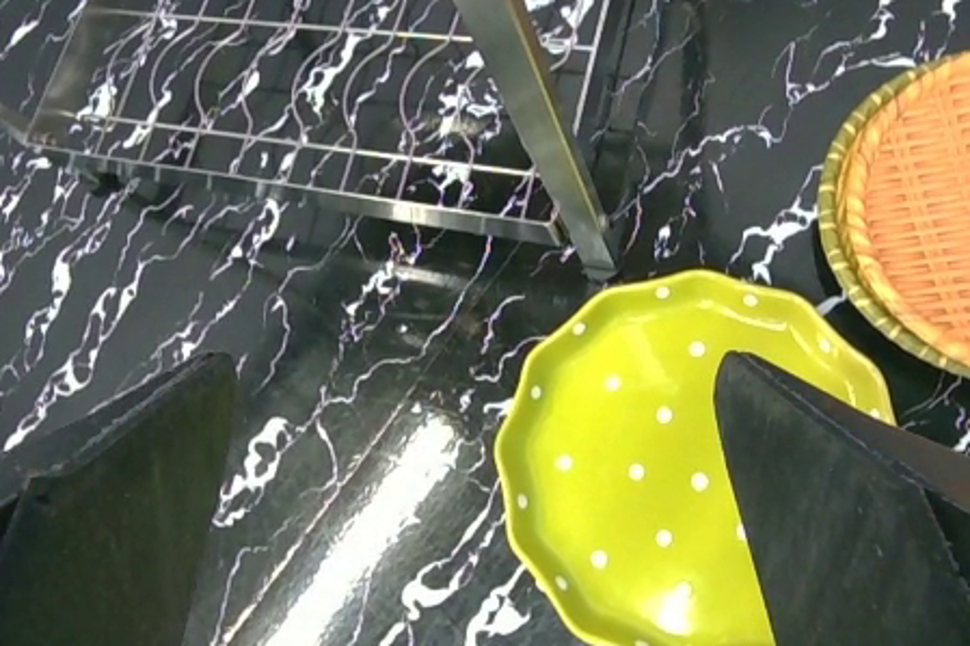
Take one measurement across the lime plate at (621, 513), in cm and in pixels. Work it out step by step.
Real span ≈ 19.3 cm
Edge pixels: (594, 645), (757, 285)
Span in pixels = √((757 − 594)² + (645 − 285)²) = 395 px
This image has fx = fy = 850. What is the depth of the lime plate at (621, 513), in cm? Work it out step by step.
Distance from the camera = focal length × real span ÷ span in pixels = 850 × 19.3 ÷ 395 = 41.5 cm
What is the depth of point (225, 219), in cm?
57.1
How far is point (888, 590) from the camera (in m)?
0.087
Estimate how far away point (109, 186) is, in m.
0.611
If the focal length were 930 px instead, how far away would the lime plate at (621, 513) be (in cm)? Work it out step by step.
Distance from the camera = focal length × real span ÷ span in pixels = 930 × 19.3 ÷ 395 = 45.4 cm
